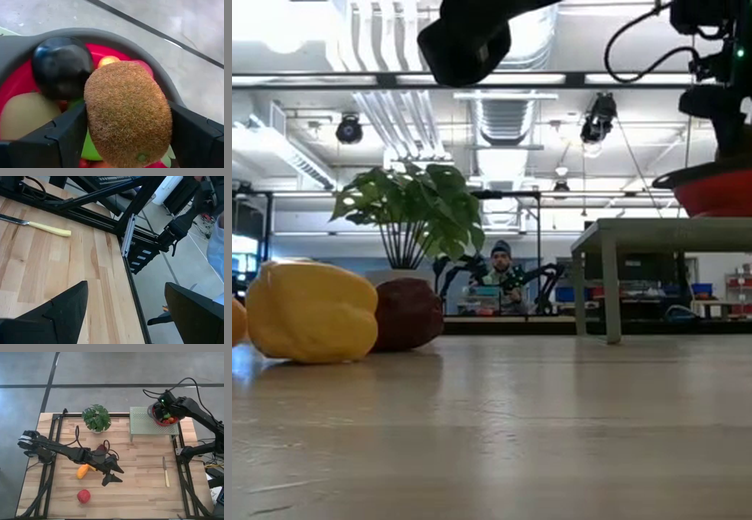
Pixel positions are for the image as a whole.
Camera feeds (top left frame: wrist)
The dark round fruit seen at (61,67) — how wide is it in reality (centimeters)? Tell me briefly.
Around 4.9 centimeters, I'd say.
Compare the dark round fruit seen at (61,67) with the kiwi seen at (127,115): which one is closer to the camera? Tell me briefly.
The kiwi is closest.
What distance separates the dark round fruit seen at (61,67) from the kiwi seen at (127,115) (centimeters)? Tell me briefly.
Around 7.2 centimeters.
